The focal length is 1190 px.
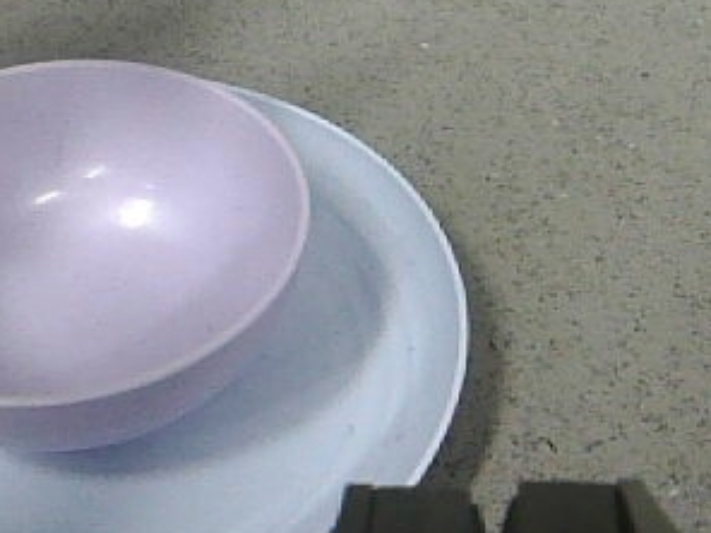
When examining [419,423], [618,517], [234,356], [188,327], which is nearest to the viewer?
[618,517]

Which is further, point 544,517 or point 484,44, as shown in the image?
point 484,44

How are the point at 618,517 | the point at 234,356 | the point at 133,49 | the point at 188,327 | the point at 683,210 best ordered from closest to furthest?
the point at 618,517 < the point at 234,356 < the point at 188,327 < the point at 683,210 < the point at 133,49

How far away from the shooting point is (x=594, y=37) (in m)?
0.51

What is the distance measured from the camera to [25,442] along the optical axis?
312mm

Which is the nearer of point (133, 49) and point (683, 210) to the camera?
point (683, 210)

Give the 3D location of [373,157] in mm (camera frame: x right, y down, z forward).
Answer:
(6, -37, 408)

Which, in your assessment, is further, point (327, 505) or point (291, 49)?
point (291, 49)

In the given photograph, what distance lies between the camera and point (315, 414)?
0.36 meters

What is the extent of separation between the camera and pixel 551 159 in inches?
17.94

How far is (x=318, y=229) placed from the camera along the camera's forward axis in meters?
0.41

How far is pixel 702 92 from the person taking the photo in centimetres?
48.9

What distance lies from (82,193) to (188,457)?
0.10 metres

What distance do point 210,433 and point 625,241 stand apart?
16.7 centimetres

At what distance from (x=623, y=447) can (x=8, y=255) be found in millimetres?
205

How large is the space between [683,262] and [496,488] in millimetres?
122

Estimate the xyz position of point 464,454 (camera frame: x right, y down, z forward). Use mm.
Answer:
(33, 57, 361)

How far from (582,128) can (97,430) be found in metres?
0.24

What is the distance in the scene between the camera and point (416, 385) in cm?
35.8

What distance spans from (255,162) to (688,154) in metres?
0.18

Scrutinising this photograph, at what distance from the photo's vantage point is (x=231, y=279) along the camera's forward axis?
15.40 inches

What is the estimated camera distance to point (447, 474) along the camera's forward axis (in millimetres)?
356

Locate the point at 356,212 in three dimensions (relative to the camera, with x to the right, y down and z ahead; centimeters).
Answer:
(0.1, -1.8, 40.5)
